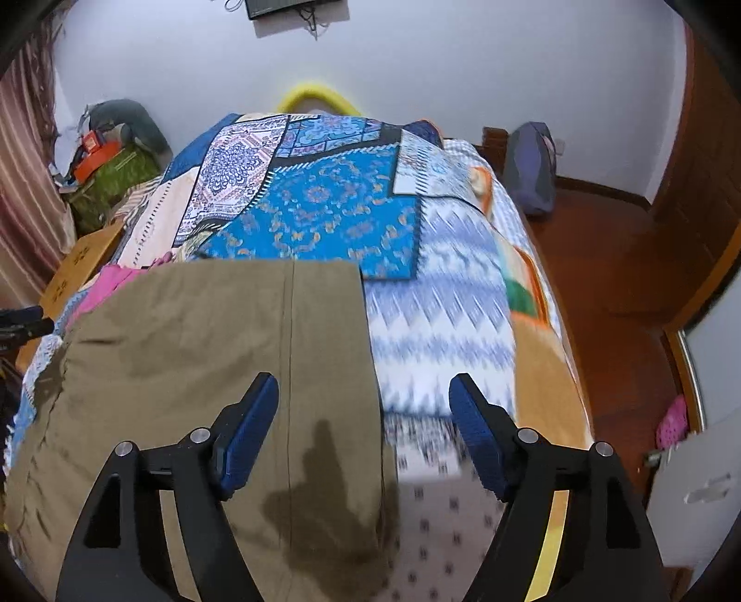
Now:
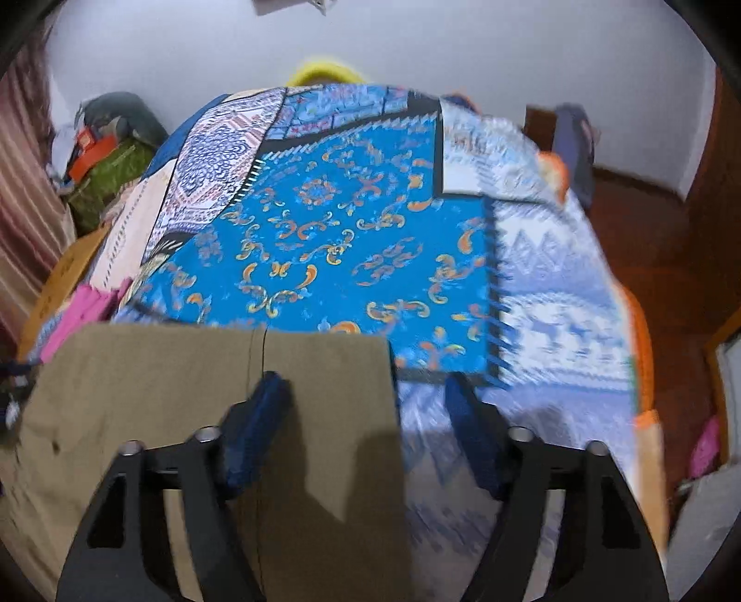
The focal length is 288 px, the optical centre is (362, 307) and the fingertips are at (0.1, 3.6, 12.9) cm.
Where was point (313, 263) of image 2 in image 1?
[318, 232]
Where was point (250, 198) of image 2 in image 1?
[272, 196]
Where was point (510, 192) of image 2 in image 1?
[435, 192]
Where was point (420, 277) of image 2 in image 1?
[377, 236]
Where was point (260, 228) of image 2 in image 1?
[282, 214]
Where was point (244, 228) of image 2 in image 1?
[272, 214]
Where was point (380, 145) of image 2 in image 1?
[359, 165]
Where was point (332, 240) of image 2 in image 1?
[328, 221]
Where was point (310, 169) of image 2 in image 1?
[311, 180]
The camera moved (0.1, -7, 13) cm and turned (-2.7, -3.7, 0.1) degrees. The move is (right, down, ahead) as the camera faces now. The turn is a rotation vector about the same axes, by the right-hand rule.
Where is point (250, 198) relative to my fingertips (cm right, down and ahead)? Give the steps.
Same point in image 1: (272, 196)
Lens distortion: noticeable, but triangulation still works here
Without the rotation = (272, 196) rotated by (2.7, 3.7, -0.1) degrees = (290, 182)
Disparity in x = 290 - 250 = 40 px
Pixels from centre = 290 - 362 = -72 px
Depth = (focal length * move right - pixels from centre * move ahead) / disparity = (288 * 0.1 - (-72) * 13) / 40 = (28.8 - (-936)) / 40 = 964.8 / 40 = 24.1 cm
Right of the camera ~ -10.4 cm
Down from the camera ~ -10.2 cm
From the fingertips = (right, down, depth) - fingertips = (-10.4, -10.2, 24.1) - (0.1, 3.6, 12.9) = (-10.5, -13.8, 11.2) cm
Is that point where the fingertips would close? no
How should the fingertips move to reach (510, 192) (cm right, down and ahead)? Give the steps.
Same point in image 1: (435, 192)
Lens distortion: too large to triangulate
Depth by eye ~ 17.6 cm
Right of the camera ~ 10.7 cm
Down from the camera ~ -8.3 cm
From the fingertips = (right, down, depth) - fingertips = (10.7, -8.3, 17.6) - (0.1, 3.6, 12.9) = (10.6, -11.9, 4.7) cm
Is that point where the fingertips would close? no
